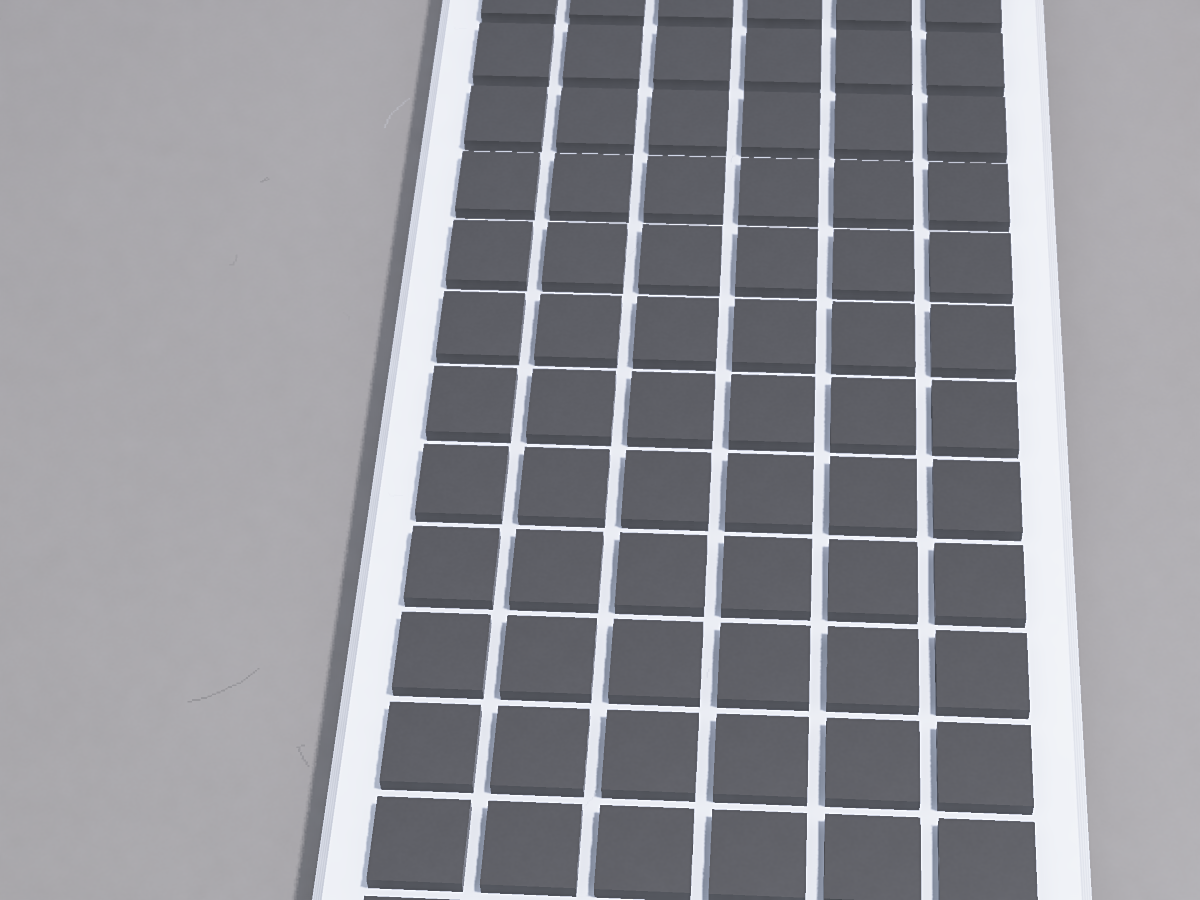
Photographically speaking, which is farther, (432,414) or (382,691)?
(432,414)

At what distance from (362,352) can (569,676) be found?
10.1 cm

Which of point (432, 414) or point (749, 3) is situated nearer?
point (432, 414)

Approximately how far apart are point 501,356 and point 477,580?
53 millimetres

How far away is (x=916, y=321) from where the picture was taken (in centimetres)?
51.7

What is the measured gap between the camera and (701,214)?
1.747ft

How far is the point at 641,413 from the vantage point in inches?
19.76

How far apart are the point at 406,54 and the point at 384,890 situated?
0.706ft

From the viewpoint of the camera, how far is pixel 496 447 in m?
0.498

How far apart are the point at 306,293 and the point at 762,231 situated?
3.73 inches

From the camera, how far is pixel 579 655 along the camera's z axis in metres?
0.469

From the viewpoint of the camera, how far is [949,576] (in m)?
0.477

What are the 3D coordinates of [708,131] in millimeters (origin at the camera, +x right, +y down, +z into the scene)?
(22, -65, 546)

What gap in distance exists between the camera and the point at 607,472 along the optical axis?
1.619ft

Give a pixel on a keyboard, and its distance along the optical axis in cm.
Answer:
[721,469], 49.7 cm

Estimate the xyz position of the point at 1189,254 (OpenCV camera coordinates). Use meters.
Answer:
(0.121, -0.040, 0.544)

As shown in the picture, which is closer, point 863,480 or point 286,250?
point 863,480

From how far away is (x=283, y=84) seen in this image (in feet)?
1.913
